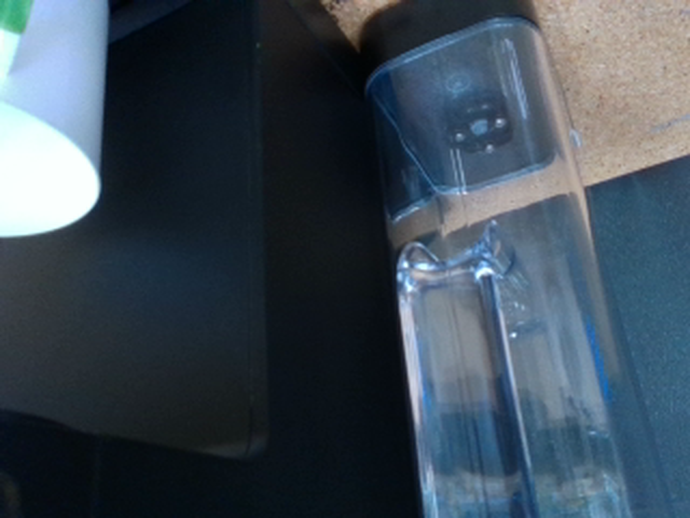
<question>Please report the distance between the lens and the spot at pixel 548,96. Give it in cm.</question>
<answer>Roughly 26.1 cm</answer>
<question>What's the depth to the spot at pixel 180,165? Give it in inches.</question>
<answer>Roughly 8.3 in</answer>
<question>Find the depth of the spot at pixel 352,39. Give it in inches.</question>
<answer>Roughly 11.5 in</answer>
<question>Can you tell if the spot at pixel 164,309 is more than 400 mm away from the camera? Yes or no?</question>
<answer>No</answer>
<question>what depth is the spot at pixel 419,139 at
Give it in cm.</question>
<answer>Roughly 27.2 cm</answer>
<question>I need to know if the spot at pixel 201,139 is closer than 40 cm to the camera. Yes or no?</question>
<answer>Yes</answer>
